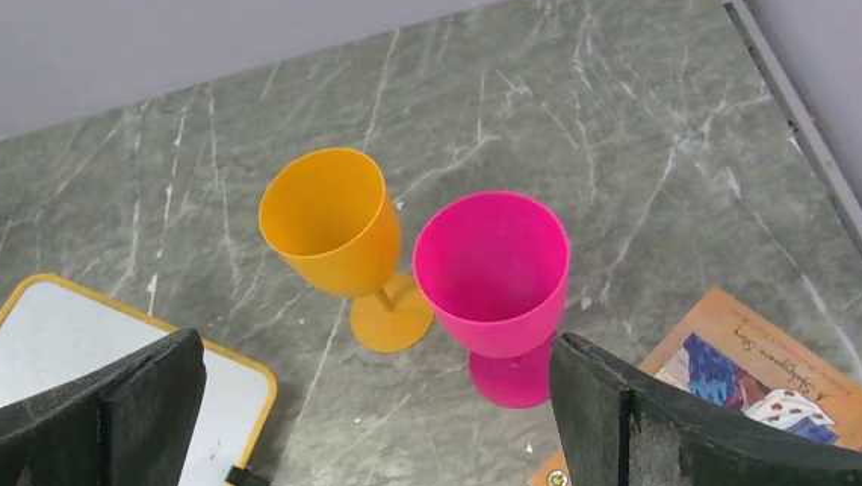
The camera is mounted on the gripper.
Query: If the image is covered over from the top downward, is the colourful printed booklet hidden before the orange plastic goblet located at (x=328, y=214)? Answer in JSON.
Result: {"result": "no"}
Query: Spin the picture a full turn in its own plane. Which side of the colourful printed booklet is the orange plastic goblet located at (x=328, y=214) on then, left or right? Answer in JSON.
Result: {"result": "left"}
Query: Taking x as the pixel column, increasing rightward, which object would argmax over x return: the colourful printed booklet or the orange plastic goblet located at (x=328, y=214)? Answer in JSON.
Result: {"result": "the colourful printed booklet"}
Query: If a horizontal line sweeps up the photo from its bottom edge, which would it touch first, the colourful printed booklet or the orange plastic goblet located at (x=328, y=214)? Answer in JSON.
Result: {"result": "the colourful printed booklet"}
